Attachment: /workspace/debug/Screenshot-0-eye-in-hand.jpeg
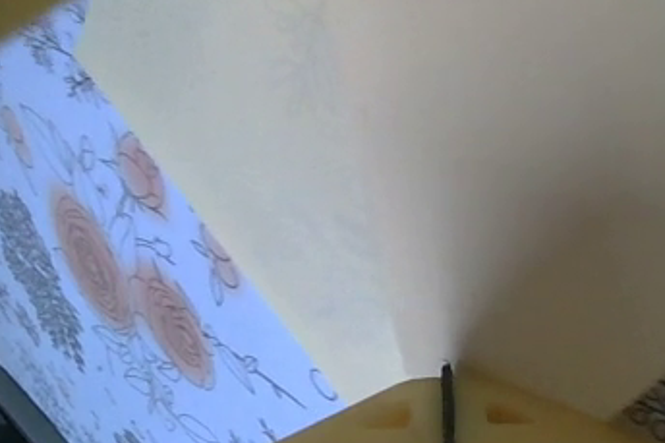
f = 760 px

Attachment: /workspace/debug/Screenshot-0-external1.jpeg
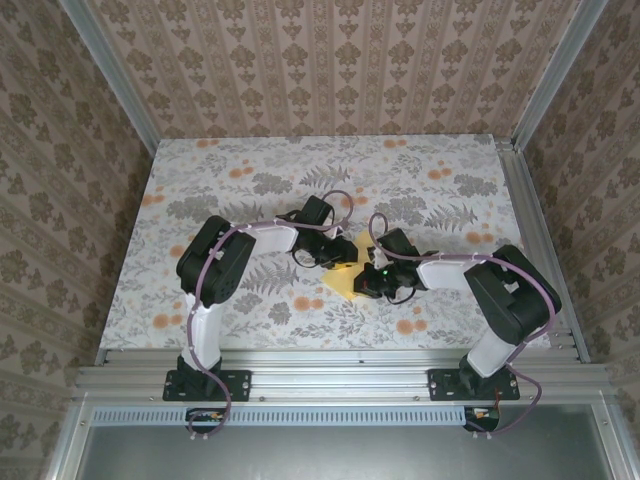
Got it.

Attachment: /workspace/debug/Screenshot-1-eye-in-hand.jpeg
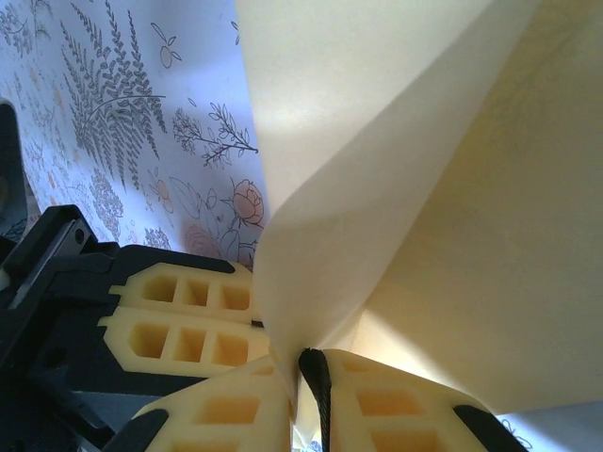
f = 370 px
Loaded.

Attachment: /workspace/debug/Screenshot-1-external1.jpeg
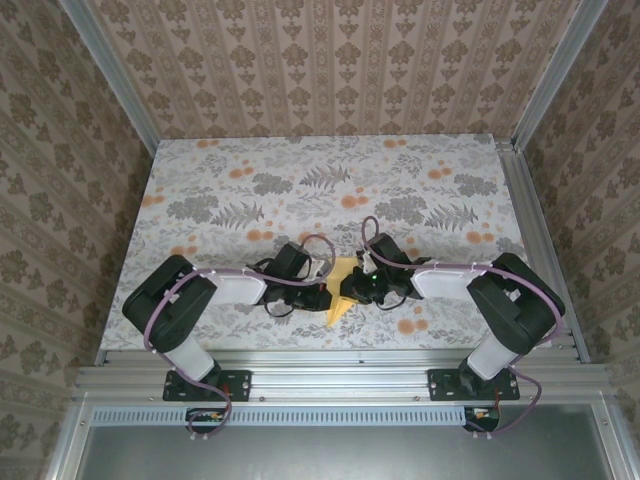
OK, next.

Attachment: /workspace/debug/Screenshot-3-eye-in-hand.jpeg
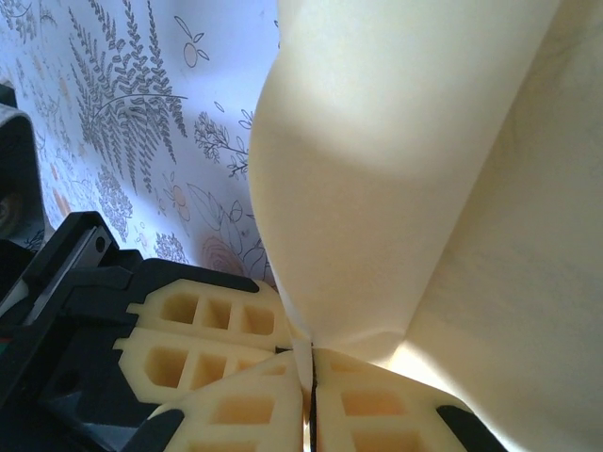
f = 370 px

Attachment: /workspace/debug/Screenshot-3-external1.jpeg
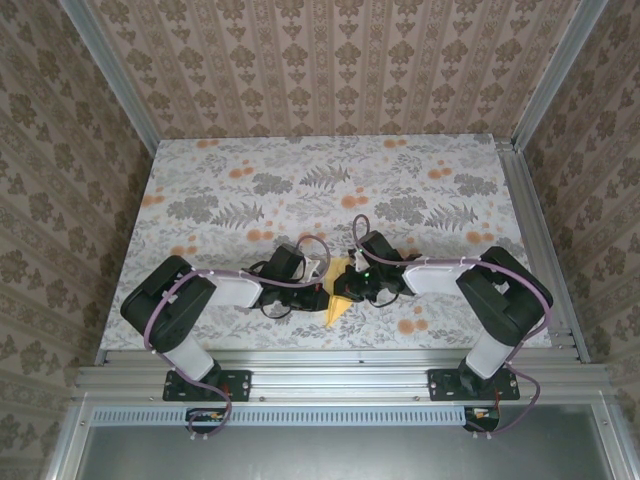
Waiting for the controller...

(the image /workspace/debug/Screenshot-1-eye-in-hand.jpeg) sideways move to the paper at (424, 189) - right: 2.5 centimetres
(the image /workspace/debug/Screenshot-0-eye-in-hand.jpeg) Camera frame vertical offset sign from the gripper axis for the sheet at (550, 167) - up
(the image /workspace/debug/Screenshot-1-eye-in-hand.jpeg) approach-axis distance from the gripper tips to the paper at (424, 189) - 0.5 centimetres
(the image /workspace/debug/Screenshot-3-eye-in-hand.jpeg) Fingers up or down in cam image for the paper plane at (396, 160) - up
